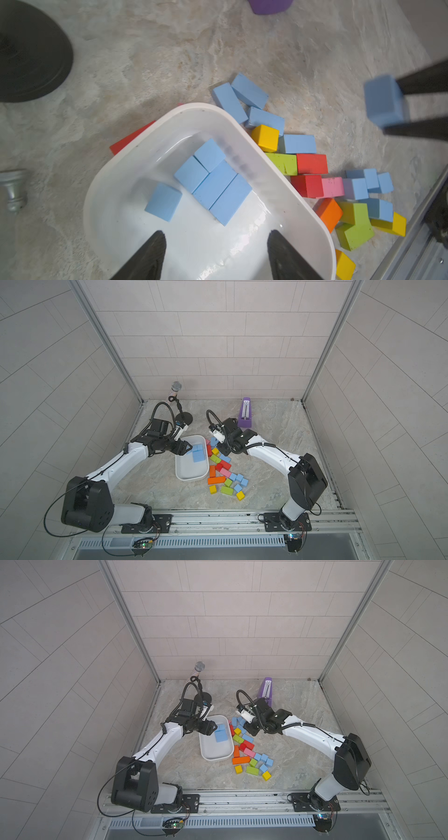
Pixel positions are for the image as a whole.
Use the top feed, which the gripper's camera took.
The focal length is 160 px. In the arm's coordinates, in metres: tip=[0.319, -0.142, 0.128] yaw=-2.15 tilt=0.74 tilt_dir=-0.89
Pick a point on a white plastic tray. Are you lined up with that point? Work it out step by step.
White plastic tray: pixel (198, 107)
Going straight down, the gripper lands at: (194, 209)
Error right in the picture ≈ -0.007 m, after correcting for the viewing angle (in raw pixels, the point is right of the landing spot)
Error up in the picture ≈ 0.100 m
Picture right, in the arm's axes = (cos(yaw), sin(yaw)) = (cos(-2.15), sin(-2.15)) = (-0.547, -0.837)
Picture up, in the arm's axes = (-sin(yaw), cos(yaw)) = (0.837, -0.547)
Move = error right × picture right + error up × picture up = -0.007 × (-0.547, -0.837) + 0.100 × (0.837, -0.547) = (0.088, -0.049) m
Target = tip + move = (0.319, -0.142) + (0.088, -0.049) = (0.407, -0.191) m
Length of the move = √(0.088² + (-0.049)²) = 0.101 m
Lined up (within 0.02 m)? 0.101 ≥ 0.02, so no
